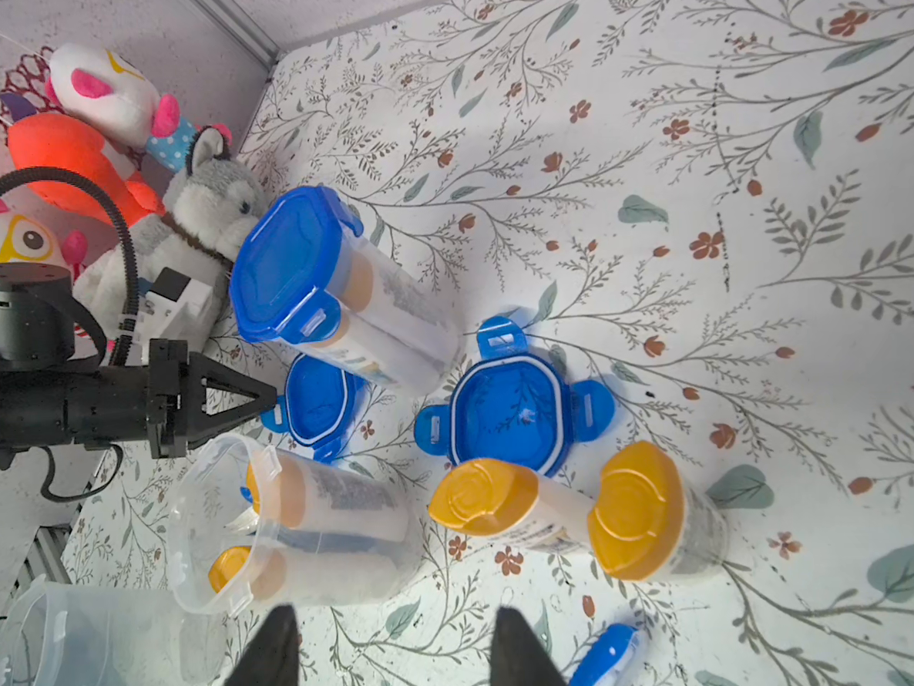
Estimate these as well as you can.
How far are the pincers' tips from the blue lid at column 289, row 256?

21.8 cm

